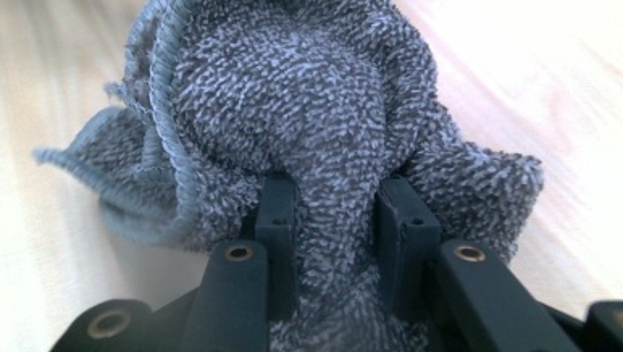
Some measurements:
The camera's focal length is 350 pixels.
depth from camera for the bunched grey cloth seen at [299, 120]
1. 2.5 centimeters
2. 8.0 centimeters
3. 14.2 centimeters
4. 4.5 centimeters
2
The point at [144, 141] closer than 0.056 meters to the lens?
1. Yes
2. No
2
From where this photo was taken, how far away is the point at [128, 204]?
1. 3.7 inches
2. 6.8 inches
1
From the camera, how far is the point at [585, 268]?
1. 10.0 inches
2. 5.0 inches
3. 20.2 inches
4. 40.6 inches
2
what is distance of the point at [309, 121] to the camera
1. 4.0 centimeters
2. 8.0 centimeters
2
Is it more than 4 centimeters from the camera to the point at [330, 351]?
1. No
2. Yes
2
